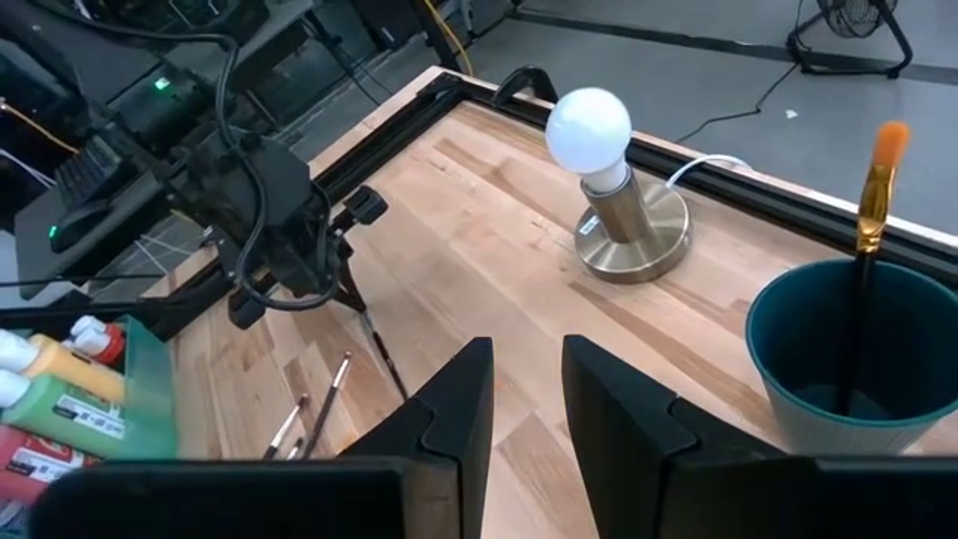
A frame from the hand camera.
1. To move the brush at pixel (x=892, y=134) toward the frame edge it is already nearest, should the wrist yaw left or right?
a) right
b) left
b
2. When packing items in order from the camera's right side to its left side, would the gripper be packed after the brush at pixel (x=892, y=134)?
a) yes
b) no
a
3. If the photo were rotated 360 degrees, which side would the dark cup at pixel (x=797, y=324) end up on, left or right?
a) right
b) left
a
